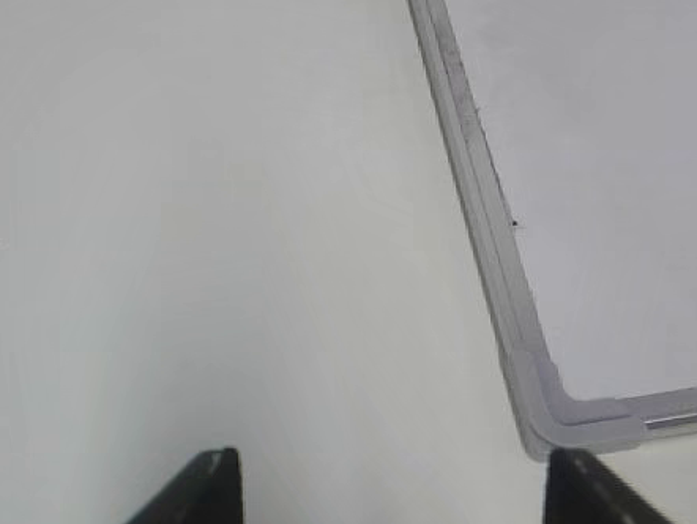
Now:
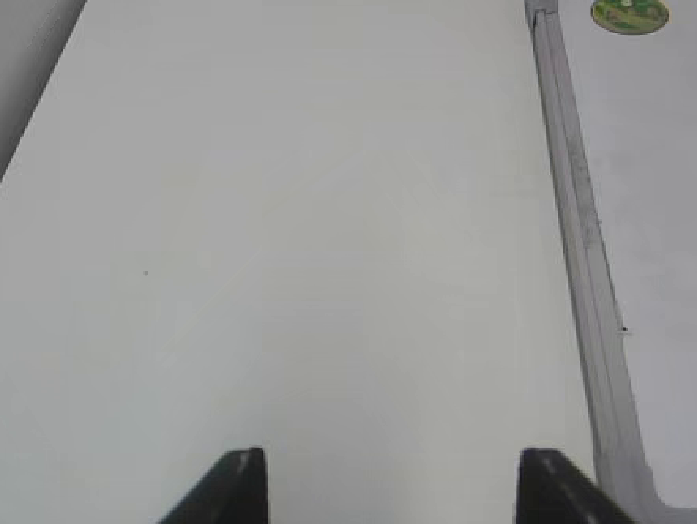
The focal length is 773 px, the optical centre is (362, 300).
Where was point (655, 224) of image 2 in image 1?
[534, 105]
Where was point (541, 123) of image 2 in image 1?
[405, 7]
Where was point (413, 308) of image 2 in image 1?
[297, 237]
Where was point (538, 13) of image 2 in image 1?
out of view
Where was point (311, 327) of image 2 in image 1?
[190, 276]
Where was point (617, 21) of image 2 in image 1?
out of view
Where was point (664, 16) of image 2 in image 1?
out of view
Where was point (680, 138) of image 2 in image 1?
[550, 3]
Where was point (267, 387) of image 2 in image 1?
[152, 350]
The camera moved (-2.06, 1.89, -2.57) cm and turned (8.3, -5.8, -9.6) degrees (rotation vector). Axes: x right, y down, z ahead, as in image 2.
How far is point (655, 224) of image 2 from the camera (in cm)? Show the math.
In image 1: (534, 105)
Lens distortion: small
Without the rotation = (534, 105) rotated by (-8.3, 5.8, 9.6) degrees = (634, 254)
Parallax in y = 254 - 224 = 30 px
Pixels from centre = 254 - 300 = -46 px
Depth = (focal length * move down - pixels from centre * move ahead) / parallax = (773 * 1.89 - (-46) * (-2.57)) / 30 = (1460.97 - 118.22) / 30 = 1342.75 / 30 = 44.8 cm
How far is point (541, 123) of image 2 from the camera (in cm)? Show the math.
In image 1: (405, 7)
Lens distortion: small
Without the rotation = (405, 7) rotated by (-8.3, 5.8, 9.6) degrees = (518, 143)
Parallax in x = 518 - 541 = -23 px
Pixels from centre = 518 - 362 = 156 px
Depth = (focal length * move right - pixels from centre * move ahead) / parallax = (773 * (-2.06) - 156 * (-2.57)) / (-23) = (-1592.38 - (-400.92)) / (-23) = -1191.46 / (-23) = 51.8 cm
